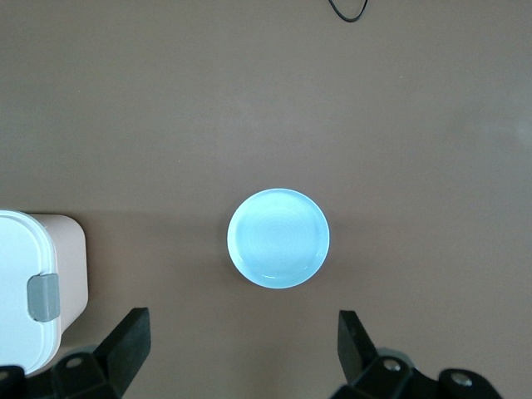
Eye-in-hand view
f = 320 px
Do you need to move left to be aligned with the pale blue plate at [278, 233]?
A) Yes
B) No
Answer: B)
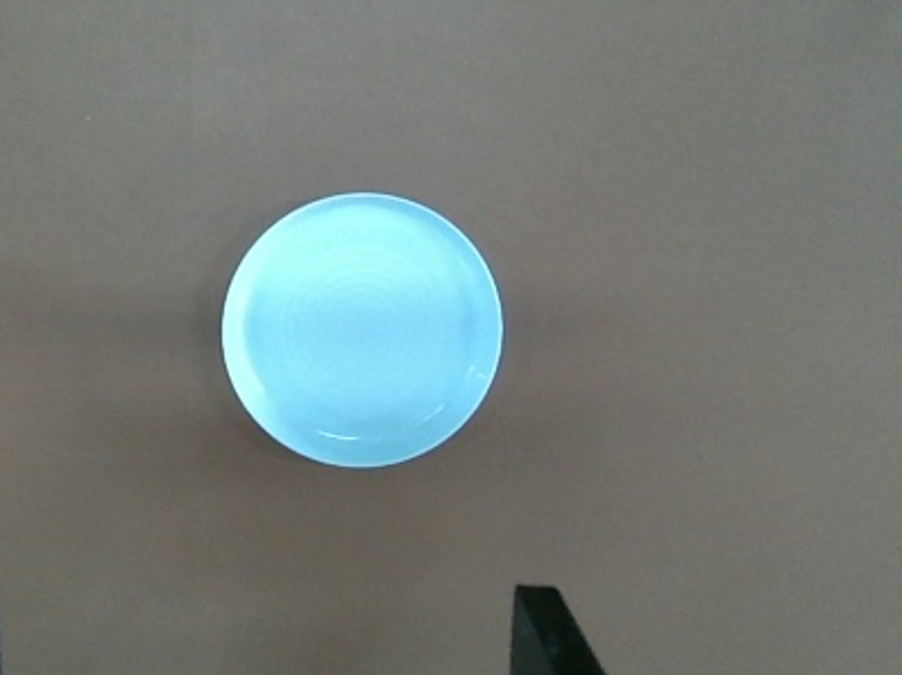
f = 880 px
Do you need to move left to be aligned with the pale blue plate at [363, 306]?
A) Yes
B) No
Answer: B)
